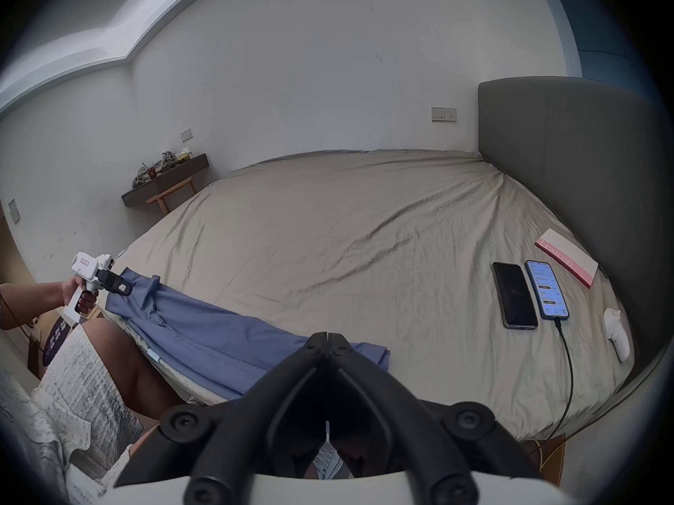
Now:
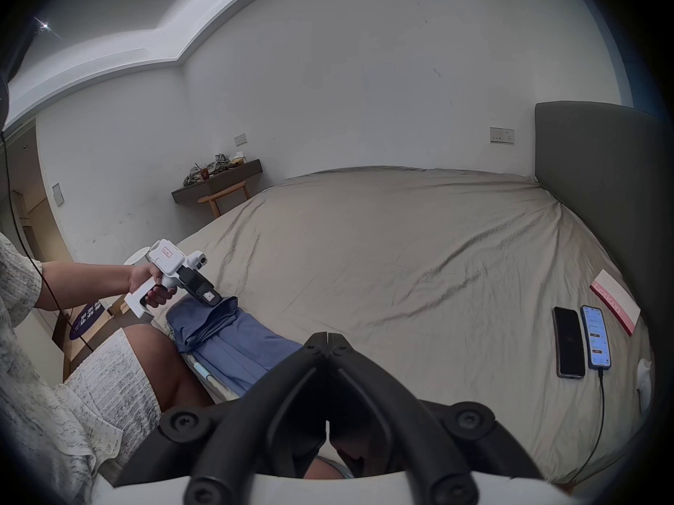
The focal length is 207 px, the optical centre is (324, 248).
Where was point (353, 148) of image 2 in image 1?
[296, 135]
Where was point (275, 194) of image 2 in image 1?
[220, 187]
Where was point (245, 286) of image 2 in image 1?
[190, 273]
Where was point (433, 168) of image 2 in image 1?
[375, 149]
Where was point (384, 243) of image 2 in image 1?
[318, 219]
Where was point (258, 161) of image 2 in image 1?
[204, 156]
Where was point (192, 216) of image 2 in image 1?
[142, 217]
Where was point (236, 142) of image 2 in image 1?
[182, 138]
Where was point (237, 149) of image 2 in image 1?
[183, 144]
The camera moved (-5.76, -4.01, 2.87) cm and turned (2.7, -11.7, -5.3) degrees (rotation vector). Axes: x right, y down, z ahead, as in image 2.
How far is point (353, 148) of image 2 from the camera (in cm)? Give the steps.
In image 1: (296, 135)
Lens distortion: too large to triangulate
Depth ≈ 138.7 cm
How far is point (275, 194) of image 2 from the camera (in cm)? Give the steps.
In image 1: (220, 187)
Lens distortion: too large to triangulate
Depth ≈ 133.9 cm
